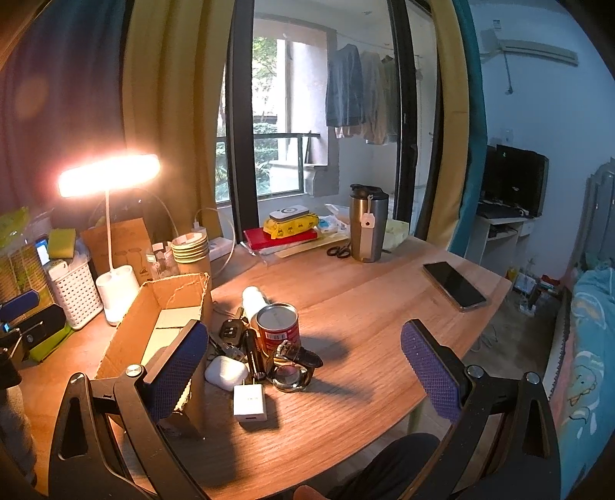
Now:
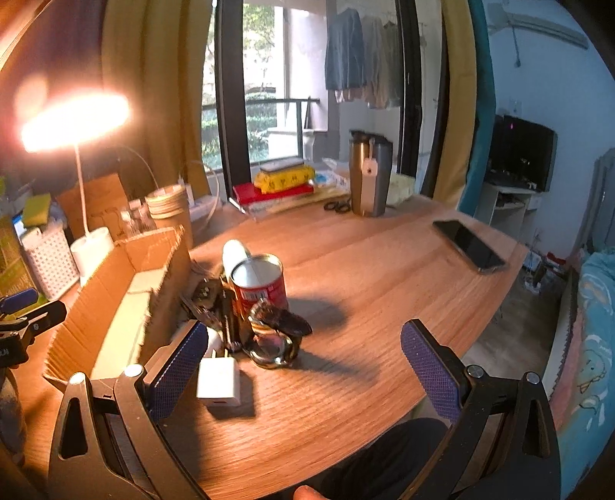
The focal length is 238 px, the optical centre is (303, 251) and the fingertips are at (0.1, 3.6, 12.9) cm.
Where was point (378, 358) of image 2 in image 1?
[372, 383]
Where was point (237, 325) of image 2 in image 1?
[260, 358]
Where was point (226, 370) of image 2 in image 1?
[255, 394]
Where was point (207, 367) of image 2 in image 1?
[239, 392]
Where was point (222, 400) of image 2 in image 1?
[252, 417]
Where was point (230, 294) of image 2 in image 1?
[252, 333]
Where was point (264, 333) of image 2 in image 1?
[282, 365]
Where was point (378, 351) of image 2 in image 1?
[372, 378]
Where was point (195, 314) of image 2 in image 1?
[223, 350]
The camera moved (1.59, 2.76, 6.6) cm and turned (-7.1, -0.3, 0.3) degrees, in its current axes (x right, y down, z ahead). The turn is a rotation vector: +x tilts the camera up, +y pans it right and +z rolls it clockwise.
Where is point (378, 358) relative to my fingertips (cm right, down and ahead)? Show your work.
In image 1: (372, 383)
Lens distortion: too large to triangulate
Depth by eye ≈ 20.6 cm
Right of the camera ≈ 7.3 cm
Down from the camera ≈ 10.4 cm
Offset = (right, down, depth) - fingertips = (7.3, 10.4, 20.6) - (0.1, 3.6, 12.9) = (7.2, 6.8, 7.7) cm
If I closed now, would that point be between the fingertips? no
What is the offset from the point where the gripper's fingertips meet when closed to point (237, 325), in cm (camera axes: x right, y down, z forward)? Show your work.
In image 1: (260, 358)
Lens distortion: small
Without the rotation = (260, 358) rotated by (7.1, 0.3, -0.3) degrees = (264, 324)
Disparity in x = 264 - 237 = 27 px
Pixels from centre = 264 - 303 = -39 px
Depth = (focal length * move right - pixels from centre * move ahead) / disparity = (238 * 1.59 - (-39) * 6.6) / 27 = (378.42 - (-257.4)) / 27 = 635.82 / 27 = 23.5 cm
Right of the camera ≈ -7.0 cm
Down from the camera ≈ 7.7 cm
Offset = (right, down, depth) - fingertips = (-7.0, 7.7, 23.5) - (0.1, 3.6, 12.9) = (-7.1, 4.1, 10.6) cm
If I closed now, would that point be between the fingertips? no
